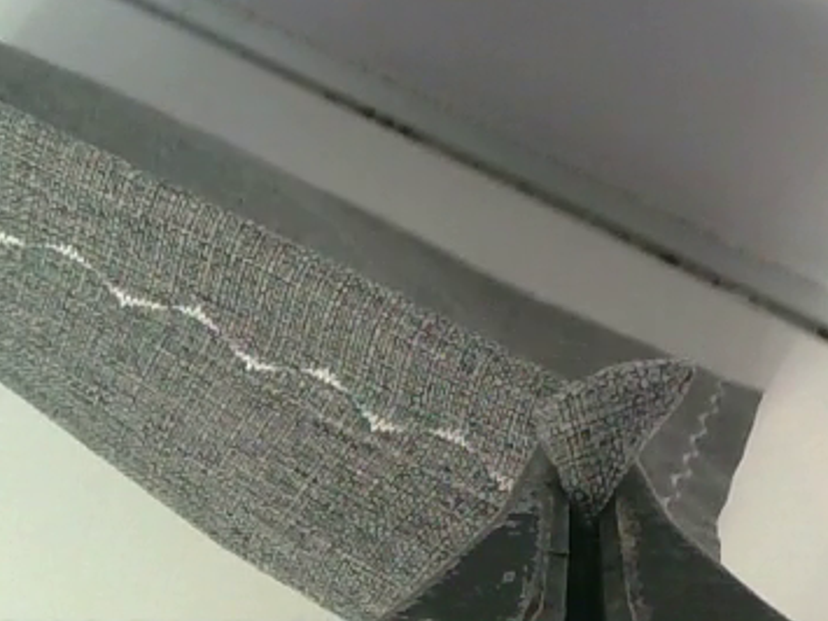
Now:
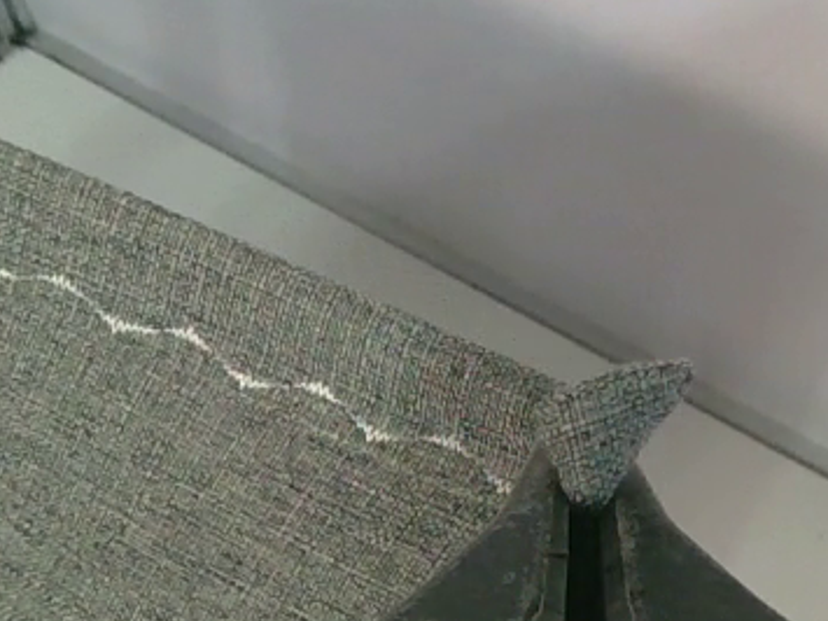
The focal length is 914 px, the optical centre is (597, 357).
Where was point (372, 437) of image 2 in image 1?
moved
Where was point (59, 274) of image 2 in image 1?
moved
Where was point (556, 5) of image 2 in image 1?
out of view
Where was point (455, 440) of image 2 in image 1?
moved
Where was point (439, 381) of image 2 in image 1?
moved
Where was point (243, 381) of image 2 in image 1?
moved
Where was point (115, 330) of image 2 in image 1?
moved
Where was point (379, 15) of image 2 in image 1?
out of view
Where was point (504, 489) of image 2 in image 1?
moved
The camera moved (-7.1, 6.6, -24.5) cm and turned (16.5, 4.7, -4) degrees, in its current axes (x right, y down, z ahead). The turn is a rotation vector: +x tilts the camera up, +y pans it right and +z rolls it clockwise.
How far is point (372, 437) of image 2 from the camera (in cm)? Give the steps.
Same point in image 1: it moved, so can't triangulate
Depth ≈ 15.8 cm
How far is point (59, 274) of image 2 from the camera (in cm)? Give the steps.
Same point in image 1: it moved, so can't triangulate
Depth ≈ 17.3 cm
